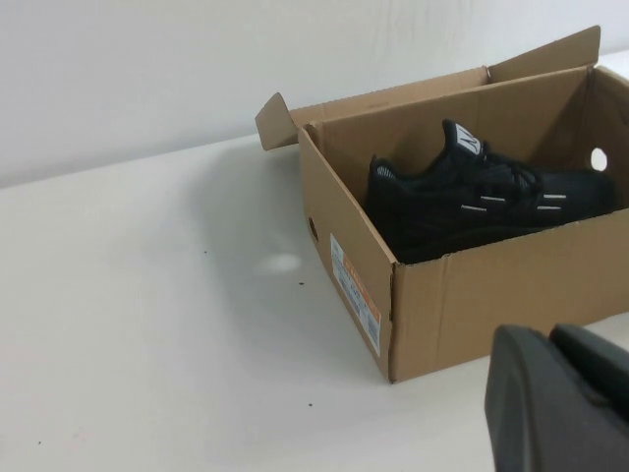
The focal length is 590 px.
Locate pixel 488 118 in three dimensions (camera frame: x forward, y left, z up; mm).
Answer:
(594, -176, 130)

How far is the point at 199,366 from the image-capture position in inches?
19.46

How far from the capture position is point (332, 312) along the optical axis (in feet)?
1.743

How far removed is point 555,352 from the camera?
0.097m

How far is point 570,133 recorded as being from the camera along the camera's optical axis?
2.074 ft

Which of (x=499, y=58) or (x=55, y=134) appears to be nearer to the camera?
(x=55, y=134)

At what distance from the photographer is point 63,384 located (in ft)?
1.608

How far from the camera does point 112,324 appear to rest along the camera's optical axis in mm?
540

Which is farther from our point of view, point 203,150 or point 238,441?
point 203,150

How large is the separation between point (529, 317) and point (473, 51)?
0.491 m

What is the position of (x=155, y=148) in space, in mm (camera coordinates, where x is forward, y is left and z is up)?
(785, 204, 132)

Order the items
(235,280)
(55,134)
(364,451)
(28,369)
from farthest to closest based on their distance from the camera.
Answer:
(55,134) → (235,280) → (28,369) → (364,451)

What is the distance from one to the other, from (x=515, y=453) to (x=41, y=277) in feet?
1.974

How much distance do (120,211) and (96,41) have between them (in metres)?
0.193

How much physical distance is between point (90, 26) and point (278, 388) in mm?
459

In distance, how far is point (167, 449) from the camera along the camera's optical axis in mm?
437

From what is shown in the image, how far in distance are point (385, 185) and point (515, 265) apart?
0.139 meters

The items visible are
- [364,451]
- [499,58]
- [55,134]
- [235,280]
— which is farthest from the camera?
[499,58]

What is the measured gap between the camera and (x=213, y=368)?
492 mm

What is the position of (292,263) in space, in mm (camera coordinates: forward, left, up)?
(587, 18, -14)

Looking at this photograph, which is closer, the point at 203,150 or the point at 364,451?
the point at 364,451

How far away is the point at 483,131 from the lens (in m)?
0.601

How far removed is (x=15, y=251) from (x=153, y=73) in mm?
261
